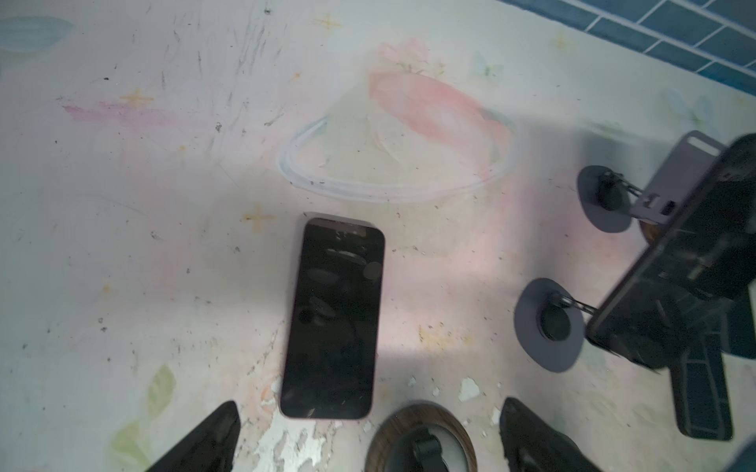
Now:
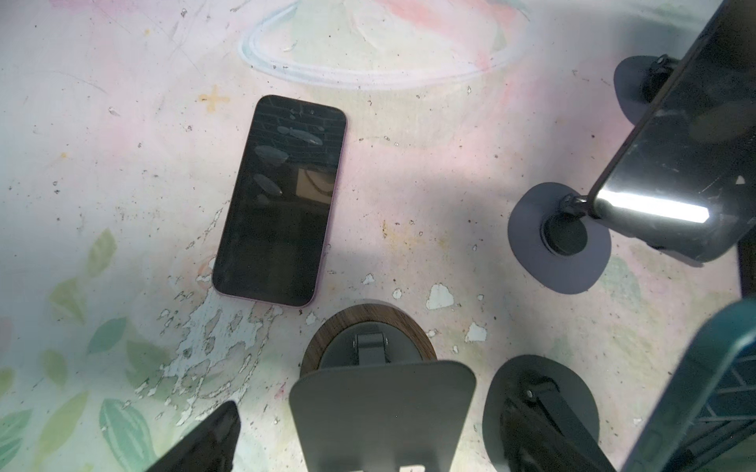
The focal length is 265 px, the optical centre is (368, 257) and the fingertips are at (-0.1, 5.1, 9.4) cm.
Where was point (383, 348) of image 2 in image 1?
[440, 454]
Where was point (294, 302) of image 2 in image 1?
[356, 415]
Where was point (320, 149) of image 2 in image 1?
[365, 268]
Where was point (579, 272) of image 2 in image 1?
[565, 352]
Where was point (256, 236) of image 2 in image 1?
[317, 357]
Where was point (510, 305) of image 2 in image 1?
[520, 388]
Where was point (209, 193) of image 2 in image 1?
[263, 315]
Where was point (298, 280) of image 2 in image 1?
[357, 394]
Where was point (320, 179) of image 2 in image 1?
[368, 296]
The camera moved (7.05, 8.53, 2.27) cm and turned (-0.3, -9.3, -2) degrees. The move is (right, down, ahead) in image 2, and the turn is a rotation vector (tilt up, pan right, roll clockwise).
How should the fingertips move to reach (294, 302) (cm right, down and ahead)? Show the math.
Match in image 1: (356, 415)
Lens distortion: small, but non-square pixels can throw off triangulation
Depth by eye ≈ 18.2 cm
Right of the camera ≈ -5.0 cm
Down from the camera ≈ 2.8 cm
From the fingertips = (right, down, depth) - fingertips = (-5.0, 2.8, 18.2) - (-0.1, 5.1, 9.4) = (-4.9, -2.3, 8.8) cm
Between the fingers? no
